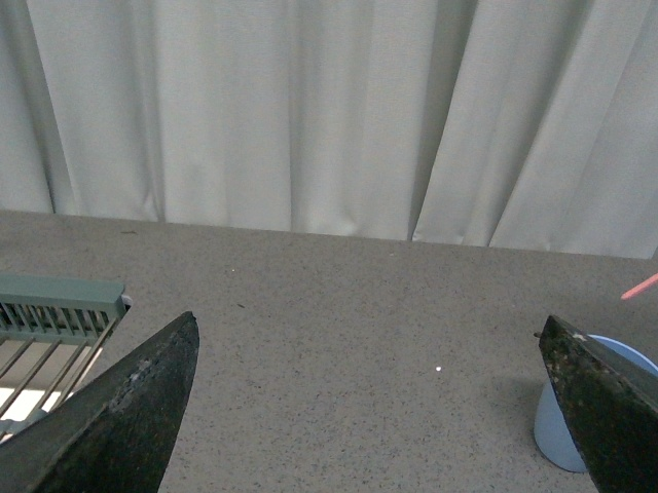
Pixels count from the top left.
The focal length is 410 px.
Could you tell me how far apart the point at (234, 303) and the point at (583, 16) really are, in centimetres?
Looks like 54.6 cm.
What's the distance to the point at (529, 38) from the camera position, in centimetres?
Approximately 51.0 cm.
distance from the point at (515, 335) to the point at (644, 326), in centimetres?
~18.6 cm
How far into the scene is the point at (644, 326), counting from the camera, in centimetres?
The point at (644, 326) sits about 53.2 cm away.
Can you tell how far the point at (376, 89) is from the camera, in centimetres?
54.2 cm or so.
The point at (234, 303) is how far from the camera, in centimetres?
51.7 cm from the camera.
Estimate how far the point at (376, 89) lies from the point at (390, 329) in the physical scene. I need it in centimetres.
31.2 cm
